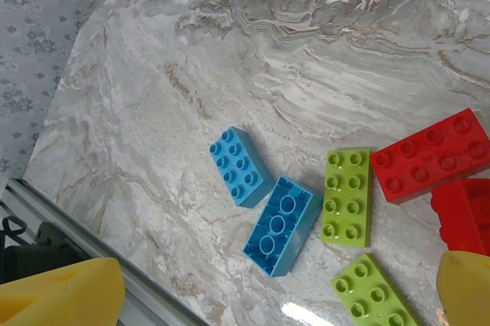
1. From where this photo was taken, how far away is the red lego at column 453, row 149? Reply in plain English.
Depth: 19.1 cm.
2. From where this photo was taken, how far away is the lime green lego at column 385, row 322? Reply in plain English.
Depth: 19.4 cm.
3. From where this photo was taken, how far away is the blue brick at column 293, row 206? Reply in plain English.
Depth: 25.0 cm.
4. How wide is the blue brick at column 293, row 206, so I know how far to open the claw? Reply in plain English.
The blue brick at column 293, row 206: about 3.6 cm.
